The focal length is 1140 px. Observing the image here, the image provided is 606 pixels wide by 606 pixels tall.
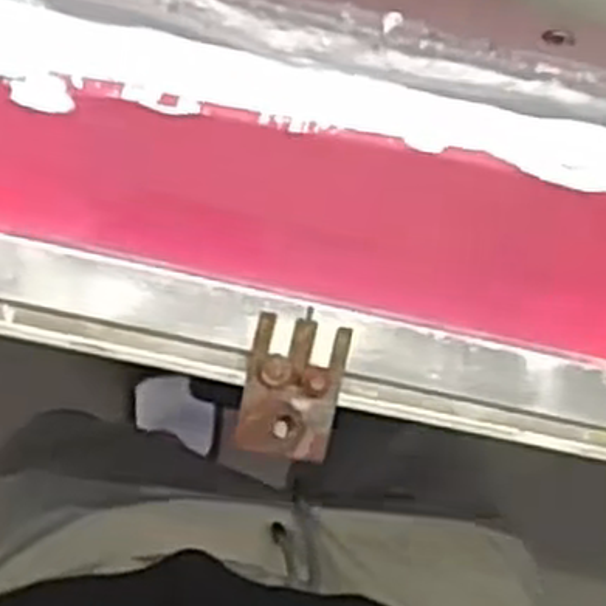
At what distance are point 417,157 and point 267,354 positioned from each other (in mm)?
107

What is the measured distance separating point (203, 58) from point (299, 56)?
4.0 cm

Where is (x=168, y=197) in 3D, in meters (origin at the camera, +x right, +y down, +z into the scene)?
(-0.056, -0.044, 0.475)

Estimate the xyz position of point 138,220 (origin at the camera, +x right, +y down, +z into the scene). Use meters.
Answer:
(-0.069, -0.035, 0.477)

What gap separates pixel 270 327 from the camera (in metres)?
0.457

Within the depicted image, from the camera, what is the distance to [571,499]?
65.5 centimetres

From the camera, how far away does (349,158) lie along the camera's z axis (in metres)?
0.478

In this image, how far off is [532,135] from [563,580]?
0.280 m

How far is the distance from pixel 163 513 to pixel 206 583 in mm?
126

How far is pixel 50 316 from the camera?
44.7 cm

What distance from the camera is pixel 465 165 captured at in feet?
1.594

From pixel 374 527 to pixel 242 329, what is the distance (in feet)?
0.864

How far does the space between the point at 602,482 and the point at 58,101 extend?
1.222 ft

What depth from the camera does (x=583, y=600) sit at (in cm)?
63.5

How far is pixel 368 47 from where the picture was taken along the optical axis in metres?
0.451

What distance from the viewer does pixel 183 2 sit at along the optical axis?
0.440 metres

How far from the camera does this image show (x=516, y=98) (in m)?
0.470

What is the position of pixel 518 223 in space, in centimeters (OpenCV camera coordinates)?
(9.4, -3.5, 49.4)
